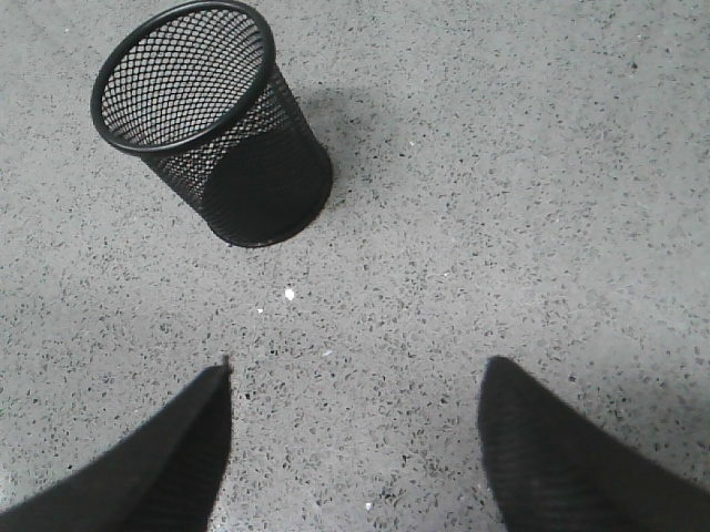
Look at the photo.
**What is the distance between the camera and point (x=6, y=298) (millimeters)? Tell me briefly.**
In camera coordinates, point (x=6, y=298) has a depth of 341 mm.

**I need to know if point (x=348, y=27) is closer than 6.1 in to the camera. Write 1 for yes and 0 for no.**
0

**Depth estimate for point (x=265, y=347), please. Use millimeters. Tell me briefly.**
Looking through the camera, point (x=265, y=347) is about 280 mm away.

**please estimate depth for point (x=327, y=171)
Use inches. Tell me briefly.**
Point (x=327, y=171) lies at roughly 12.4 in from the camera.

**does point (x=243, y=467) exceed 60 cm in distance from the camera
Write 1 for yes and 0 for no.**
0

